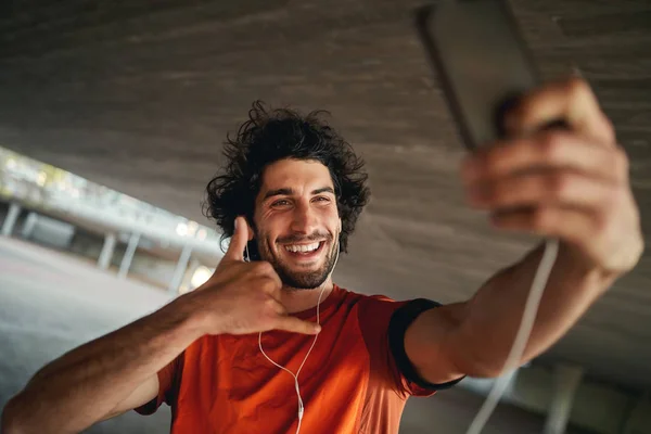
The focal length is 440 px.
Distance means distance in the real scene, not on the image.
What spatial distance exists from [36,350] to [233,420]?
4336mm

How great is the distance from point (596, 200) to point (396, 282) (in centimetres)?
769

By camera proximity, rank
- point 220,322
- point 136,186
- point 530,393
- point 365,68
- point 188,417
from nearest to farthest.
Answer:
1. point 220,322
2. point 188,417
3. point 365,68
4. point 136,186
5. point 530,393

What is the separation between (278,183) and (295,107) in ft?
5.72

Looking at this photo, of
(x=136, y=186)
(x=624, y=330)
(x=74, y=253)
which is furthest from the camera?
(x=74, y=253)

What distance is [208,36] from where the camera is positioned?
3.01m

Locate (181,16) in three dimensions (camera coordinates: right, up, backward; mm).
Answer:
(-955, 1330, -2902)

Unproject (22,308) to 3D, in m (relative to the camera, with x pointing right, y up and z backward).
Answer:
(-4.31, -1.30, -6.20)

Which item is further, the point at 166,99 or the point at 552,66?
the point at 166,99

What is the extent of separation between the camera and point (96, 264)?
2231 cm

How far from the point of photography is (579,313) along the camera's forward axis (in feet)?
2.31

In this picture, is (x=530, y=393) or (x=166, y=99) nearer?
(x=166, y=99)

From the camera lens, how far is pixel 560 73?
7.00 ft

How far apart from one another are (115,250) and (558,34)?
82.0 ft

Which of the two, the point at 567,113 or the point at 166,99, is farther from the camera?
the point at 166,99

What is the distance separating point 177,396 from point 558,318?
1124 mm

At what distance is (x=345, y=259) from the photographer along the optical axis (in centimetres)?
741

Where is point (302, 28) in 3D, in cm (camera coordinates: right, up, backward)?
(-14, 112, -260)

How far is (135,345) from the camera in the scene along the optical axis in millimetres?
1076

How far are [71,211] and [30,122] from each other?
45.7 feet

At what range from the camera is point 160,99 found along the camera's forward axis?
4352 millimetres

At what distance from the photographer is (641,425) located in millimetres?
9383

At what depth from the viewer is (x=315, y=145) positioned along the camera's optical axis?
206 cm
